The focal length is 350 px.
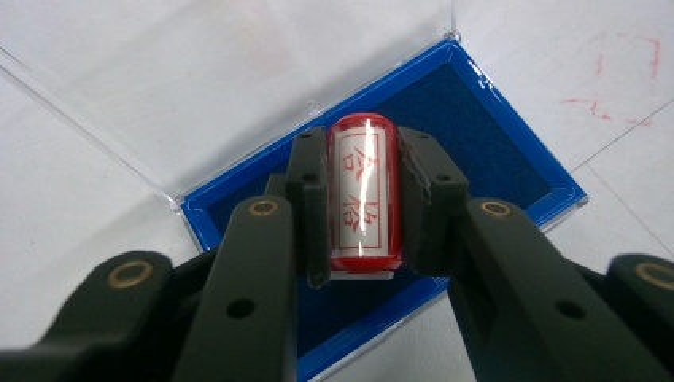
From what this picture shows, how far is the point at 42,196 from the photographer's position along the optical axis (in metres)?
0.161

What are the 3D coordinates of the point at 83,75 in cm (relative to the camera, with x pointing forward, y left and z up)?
(17.5, 12.9, 5.9)

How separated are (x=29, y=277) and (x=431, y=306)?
0.175 m

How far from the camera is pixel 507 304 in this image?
59mm

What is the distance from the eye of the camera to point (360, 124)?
0.348 ft

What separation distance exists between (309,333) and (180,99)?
0.124 m

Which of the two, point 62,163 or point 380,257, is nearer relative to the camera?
point 380,257

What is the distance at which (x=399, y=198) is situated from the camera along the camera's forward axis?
0.104m

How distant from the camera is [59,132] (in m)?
0.168

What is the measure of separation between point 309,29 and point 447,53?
0.070m

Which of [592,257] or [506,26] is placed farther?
[506,26]

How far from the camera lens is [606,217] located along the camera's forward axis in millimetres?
139

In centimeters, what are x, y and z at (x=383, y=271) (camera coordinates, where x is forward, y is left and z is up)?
(10.1, -1.4, -2.4)

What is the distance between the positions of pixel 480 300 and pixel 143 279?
6.7 centimetres

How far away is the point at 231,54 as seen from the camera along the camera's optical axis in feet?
0.560

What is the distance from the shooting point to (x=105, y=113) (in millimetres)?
169

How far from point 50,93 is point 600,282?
0.234m

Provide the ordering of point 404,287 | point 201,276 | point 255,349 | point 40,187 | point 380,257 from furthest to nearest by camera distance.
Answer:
point 40,187 → point 404,287 → point 380,257 → point 201,276 → point 255,349

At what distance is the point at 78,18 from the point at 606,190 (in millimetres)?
270

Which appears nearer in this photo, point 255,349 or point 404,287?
point 255,349

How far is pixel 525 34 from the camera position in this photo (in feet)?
0.528

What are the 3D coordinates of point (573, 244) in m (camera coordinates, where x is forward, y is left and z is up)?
(0.138, -0.096, -0.022)

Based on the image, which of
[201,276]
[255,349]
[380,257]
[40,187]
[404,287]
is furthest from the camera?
[40,187]
